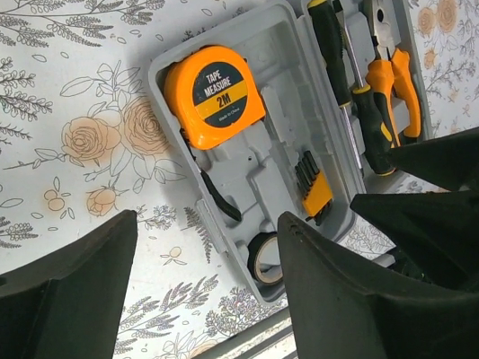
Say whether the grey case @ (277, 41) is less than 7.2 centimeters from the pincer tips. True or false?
false
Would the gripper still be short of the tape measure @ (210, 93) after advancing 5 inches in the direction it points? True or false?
false
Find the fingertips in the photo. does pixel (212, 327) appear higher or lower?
lower
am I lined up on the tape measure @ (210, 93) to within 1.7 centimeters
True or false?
true
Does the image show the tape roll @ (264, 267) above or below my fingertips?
below
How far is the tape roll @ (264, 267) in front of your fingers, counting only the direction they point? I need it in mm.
approx. 40 millimeters
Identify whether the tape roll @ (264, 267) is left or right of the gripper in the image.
right
